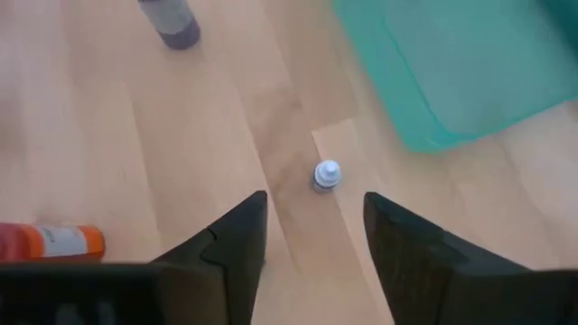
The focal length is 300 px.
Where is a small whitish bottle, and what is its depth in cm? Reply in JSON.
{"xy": [328, 171], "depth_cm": 19.6}
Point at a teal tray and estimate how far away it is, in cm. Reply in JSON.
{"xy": [470, 60], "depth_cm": 25.8}
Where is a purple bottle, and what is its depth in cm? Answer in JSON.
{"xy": [169, 13], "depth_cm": 23.1}
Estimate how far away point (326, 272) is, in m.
0.219
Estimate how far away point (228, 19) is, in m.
0.278
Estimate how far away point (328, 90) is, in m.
0.256
